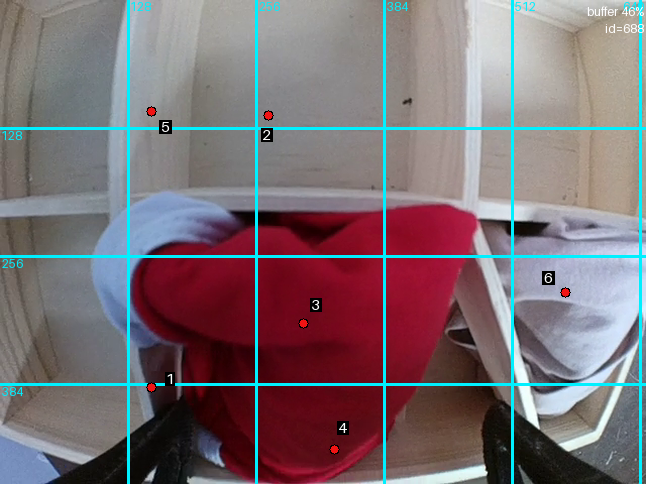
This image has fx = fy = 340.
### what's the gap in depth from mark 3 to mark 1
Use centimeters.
Estimated 2.6 cm.

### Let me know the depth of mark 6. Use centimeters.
About 7.4 cm from the camera.

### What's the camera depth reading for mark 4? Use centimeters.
I'd say 7.3 cm.

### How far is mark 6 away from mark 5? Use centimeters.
I'd say 11.9 cm.

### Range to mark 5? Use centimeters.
7.7 cm from the camera.

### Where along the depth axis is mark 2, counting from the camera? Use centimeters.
Depth: 11.0 cm.

